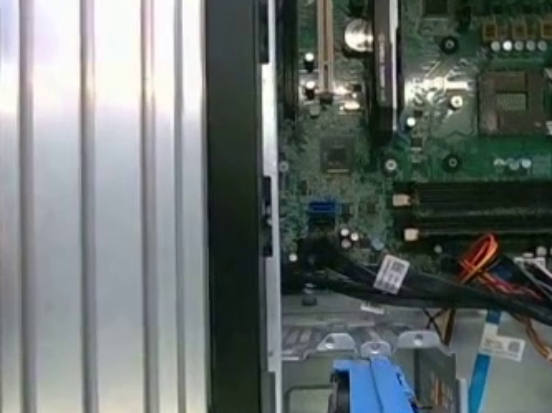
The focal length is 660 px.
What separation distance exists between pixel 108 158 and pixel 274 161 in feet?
0.688

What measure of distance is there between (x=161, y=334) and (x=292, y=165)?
13.7 cm

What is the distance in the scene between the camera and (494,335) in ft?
1.165

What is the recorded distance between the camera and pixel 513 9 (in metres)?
0.412

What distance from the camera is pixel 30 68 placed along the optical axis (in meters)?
0.450

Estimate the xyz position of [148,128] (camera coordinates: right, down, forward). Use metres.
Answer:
(-0.082, -0.050, 0.442)

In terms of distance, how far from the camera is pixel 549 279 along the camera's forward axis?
352 millimetres

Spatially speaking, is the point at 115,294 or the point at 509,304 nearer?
the point at 509,304

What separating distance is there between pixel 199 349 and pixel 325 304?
8.7 cm

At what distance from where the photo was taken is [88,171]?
1.452ft

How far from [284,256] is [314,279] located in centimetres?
4.6

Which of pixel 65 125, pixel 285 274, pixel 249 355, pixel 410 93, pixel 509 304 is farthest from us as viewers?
pixel 65 125

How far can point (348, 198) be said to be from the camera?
0.409 m

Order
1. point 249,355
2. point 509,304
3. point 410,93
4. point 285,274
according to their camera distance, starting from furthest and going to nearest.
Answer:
point 410,93
point 285,274
point 509,304
point 249,355

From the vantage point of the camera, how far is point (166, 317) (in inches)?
16.85

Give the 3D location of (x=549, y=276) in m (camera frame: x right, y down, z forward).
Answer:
(0.153, 0.039, 0.354)

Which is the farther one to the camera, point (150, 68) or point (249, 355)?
point (150, 68)

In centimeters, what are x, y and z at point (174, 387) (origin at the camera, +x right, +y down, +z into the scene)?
(-6.5, 11.6, 42.3)

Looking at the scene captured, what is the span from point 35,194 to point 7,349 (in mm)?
101

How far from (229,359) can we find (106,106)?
0.248 m

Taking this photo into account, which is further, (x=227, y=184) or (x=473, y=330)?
(x=473, y=330)

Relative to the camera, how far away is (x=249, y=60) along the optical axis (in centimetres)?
25.8

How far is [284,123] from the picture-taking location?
416mm
